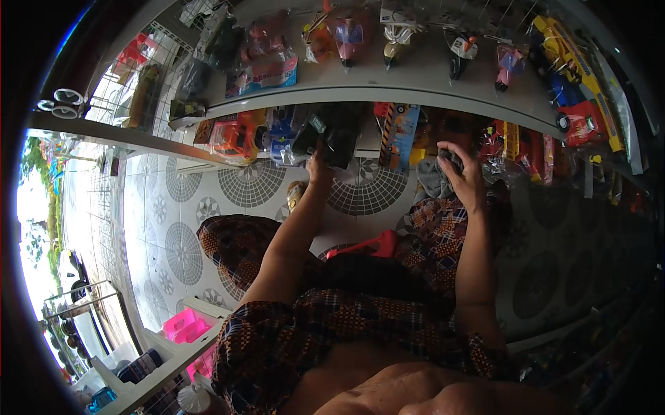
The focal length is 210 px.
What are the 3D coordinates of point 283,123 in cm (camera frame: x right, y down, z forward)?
(-18.4, -27.4, 59.5)

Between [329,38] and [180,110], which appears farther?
[180,110]

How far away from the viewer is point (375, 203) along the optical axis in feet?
2.657

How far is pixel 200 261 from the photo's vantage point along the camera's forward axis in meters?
0.920

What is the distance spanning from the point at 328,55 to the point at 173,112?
1.418 feet

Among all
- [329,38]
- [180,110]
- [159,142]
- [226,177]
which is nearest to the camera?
[329,38]

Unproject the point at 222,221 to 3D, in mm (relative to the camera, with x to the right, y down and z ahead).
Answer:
(-289, 21, 447)

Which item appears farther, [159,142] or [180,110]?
[159,142]

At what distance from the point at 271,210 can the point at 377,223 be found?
43.3cm

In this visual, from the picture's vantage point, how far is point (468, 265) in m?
0.335

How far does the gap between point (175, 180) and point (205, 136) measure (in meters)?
0.682

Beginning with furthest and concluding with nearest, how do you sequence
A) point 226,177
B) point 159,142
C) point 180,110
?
point 226,177
point 159,142
point 180,110

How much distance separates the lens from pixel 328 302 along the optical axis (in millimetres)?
281

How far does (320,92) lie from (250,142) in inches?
11.31

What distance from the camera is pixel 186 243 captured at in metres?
0.932

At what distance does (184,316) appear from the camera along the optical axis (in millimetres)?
745

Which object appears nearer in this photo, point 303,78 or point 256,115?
point 303,78

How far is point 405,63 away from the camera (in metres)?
0.331

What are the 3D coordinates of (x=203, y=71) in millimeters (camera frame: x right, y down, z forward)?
(-363, -367, 369)

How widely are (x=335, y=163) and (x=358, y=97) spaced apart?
0.207m

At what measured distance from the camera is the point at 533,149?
1.495 ft

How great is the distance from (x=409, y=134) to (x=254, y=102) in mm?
416

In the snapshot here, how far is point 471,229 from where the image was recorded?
0.320 metres
